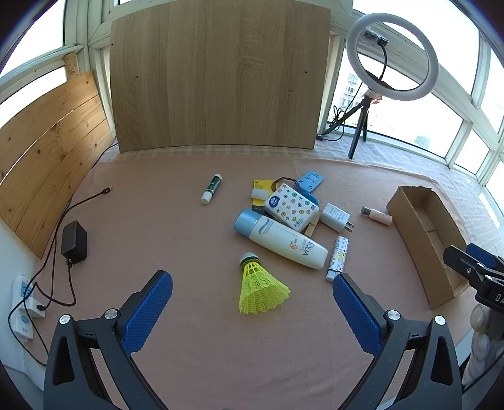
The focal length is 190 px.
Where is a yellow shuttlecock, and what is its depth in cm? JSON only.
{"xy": [260, 289], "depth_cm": 19.4}
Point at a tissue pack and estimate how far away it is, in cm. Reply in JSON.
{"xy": [291, 207], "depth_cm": 30.2}
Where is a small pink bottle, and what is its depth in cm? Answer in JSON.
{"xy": [378, 216], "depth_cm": 32.9}
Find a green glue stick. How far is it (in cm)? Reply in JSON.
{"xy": [211, 188], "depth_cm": 34.4}
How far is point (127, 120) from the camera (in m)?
0.39
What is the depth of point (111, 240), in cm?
27.1
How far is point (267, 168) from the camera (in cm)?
41.7
